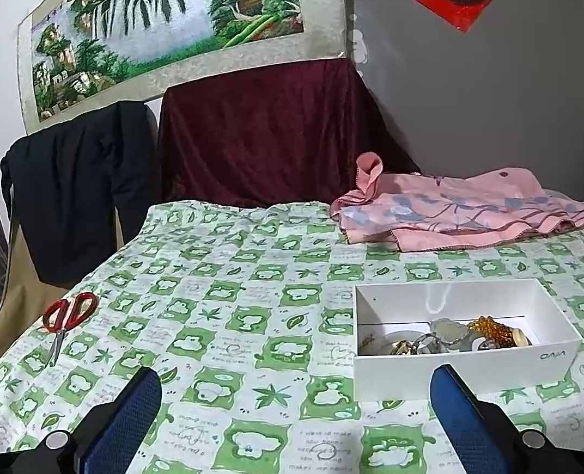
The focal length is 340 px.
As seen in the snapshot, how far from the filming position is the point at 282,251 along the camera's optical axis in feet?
1.590

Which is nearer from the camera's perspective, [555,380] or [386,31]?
[555,380]

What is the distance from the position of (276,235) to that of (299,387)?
325 millimetres

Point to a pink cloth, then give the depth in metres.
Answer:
(458, 210), 0.506 metres

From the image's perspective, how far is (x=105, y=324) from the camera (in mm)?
347

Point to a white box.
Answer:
(464,367)

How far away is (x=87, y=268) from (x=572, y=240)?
113.5 centimetres

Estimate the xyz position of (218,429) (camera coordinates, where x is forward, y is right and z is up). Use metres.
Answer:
(0.206, -0.053, -0.136)

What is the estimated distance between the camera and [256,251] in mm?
494

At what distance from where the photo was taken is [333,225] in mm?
543

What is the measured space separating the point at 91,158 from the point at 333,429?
35.12 inches

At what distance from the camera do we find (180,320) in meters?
0.344

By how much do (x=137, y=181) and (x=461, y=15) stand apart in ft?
3.076

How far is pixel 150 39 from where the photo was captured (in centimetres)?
77.4

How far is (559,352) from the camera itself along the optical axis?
18.2cm

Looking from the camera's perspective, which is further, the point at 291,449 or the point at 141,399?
the point at 291,449

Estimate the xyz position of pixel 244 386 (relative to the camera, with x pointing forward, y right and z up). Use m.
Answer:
(0.247, -0.038, -0.118)

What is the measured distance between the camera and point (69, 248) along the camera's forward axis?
2.647ft

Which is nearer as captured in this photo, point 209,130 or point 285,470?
point 285,470
